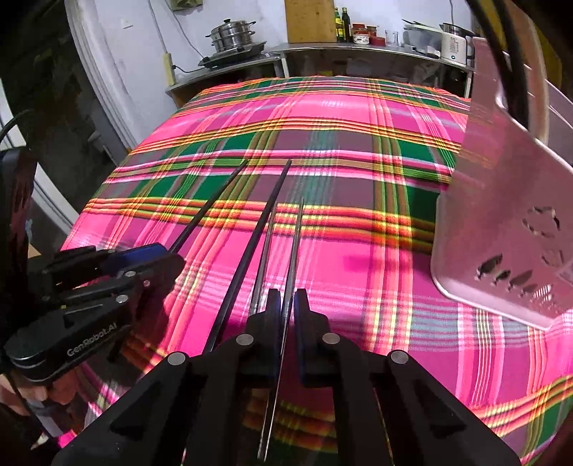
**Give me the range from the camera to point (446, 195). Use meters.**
Depth: 0.143 m.

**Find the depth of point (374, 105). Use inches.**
Depth: 10.2 in.

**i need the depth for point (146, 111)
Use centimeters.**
It's 93.0 cm away.

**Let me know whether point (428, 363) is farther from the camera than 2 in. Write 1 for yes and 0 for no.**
1

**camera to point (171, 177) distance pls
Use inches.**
It's 9.4 in away.

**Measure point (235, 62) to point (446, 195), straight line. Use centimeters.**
roughly 125.0 cm

